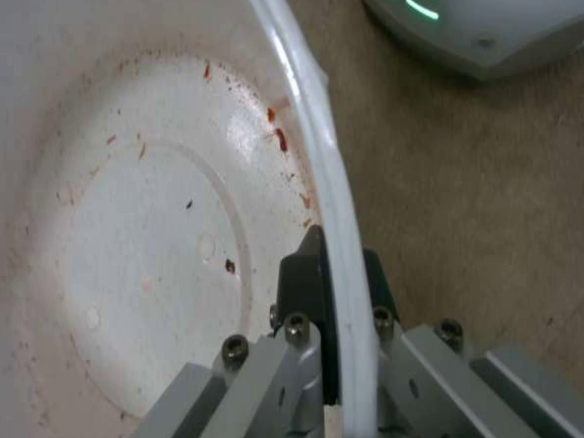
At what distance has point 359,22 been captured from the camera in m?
0.695

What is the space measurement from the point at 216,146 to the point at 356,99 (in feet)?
1.860

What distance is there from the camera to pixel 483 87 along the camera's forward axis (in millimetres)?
635

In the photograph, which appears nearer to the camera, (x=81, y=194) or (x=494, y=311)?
(x=81, y=194)

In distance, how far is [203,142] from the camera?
0.634ft

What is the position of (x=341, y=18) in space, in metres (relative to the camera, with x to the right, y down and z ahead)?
(0.110, -0.331, 0.703)

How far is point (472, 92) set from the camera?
641mm

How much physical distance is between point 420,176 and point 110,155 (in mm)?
607

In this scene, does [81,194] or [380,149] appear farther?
[380,149]

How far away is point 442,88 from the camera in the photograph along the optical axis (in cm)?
65.6

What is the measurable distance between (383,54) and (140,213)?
0.620 metres

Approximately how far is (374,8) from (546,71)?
1.125ft

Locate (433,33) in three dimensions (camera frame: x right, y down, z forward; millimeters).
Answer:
(236, -232, 530)

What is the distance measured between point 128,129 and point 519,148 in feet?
2.274

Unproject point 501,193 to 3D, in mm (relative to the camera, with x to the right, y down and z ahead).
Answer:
(419, -39, 632)

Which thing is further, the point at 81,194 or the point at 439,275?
the point at 439,275

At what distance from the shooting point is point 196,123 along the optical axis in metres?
0.193

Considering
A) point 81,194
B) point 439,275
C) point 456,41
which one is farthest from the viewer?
point 439,275

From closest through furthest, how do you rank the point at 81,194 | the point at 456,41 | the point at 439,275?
the point at 81,194 < the point at 456,41 < the point at 439,275

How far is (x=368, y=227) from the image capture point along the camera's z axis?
0.703 metres

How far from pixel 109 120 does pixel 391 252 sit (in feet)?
1.964

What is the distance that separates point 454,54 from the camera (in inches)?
21.70

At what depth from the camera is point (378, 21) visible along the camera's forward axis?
0.687 metres
